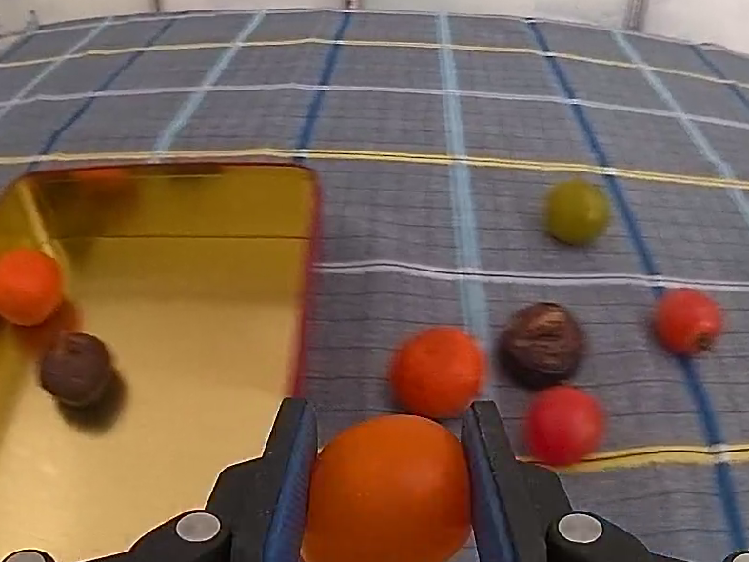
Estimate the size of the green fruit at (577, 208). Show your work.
Real size ~ 3.6 cm
Endpoints: (575, 245), (579, 179)
Size in pixels = sqrt((579 - 575)**2 + (245 - 179)**2) = 66 px
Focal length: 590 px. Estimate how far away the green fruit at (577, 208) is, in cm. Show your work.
Distance from the camera = focal length * real size / size in pixels = 590 * 3.6 / 66 = 32.2 cm
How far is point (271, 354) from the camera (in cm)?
25.8
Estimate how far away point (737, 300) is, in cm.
28.7
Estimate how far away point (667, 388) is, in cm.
24.4
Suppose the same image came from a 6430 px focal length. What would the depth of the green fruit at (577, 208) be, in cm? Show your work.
Distance from the camera = focal length * real size / size in pixels = 6430 * 3.6 / 66 = 350.7 cm
